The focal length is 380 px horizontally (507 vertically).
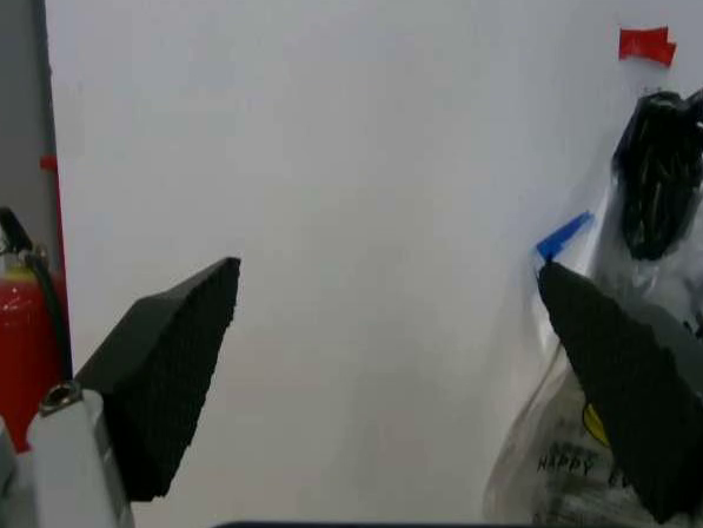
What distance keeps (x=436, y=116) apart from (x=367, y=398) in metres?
0.297

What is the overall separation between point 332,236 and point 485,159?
20.9cm

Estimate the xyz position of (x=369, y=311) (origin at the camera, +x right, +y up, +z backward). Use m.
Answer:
(0.025, -0.049, -0.519)

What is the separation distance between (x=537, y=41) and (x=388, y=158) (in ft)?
0.671

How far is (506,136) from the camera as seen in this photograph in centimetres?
47.1

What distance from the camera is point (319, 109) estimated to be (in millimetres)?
501

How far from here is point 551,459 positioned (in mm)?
471

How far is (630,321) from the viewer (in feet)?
0.276

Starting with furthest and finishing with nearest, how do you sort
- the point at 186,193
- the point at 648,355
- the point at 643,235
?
the point at 186,193 → the point at 643,235 → the point at 648,355

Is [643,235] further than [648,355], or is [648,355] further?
[643,235]

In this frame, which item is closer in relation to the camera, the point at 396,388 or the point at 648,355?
the point at 648,355

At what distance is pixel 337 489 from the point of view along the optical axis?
55.2 cm

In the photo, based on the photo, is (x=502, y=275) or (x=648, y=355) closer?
(x=648, y=355)

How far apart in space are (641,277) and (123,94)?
69.1 centimetres

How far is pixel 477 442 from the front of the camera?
1.684 feet

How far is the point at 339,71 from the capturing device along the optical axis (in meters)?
0.492

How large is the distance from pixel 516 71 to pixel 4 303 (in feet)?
2.548

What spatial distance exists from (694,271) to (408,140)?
0.340 metres

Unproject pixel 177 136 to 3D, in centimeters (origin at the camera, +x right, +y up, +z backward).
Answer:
(-24.2, 13.3, -53.4)

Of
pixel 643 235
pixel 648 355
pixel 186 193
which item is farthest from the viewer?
pixel 186 193

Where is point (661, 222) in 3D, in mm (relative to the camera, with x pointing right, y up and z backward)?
(344, 35, -417)

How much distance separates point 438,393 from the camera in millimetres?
515

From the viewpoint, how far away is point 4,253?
0.616 m
